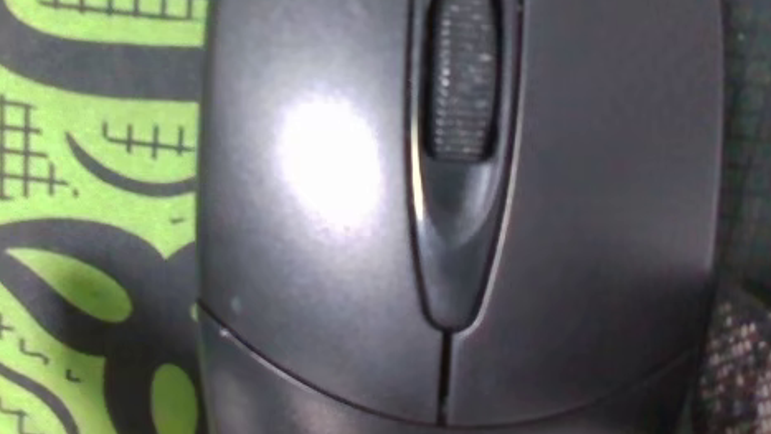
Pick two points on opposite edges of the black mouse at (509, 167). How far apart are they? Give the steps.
Real size ≈ 5.8 cm
Edges: (200, 167), (718, 167)
Apparent size = 718 − 200 = 518 px
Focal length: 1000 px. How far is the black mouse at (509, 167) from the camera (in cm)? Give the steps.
Distance = focal length × real size / apparent size = 1000 × 5.8 / 518 = 11.2 cm
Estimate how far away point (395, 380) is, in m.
0.111
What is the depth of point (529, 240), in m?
0.109
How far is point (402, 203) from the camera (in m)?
0.109
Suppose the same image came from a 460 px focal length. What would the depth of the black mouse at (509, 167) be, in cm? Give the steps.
Distance = focal length × real size / apparent size = 460 × 5.8 / 518 = 5.2 cm
